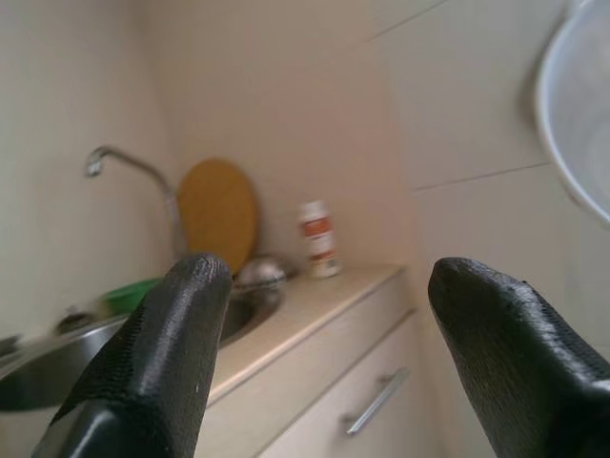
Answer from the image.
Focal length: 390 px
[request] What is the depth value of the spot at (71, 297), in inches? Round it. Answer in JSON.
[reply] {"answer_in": 32}
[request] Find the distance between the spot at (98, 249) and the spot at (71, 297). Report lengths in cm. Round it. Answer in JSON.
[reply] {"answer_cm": 11}
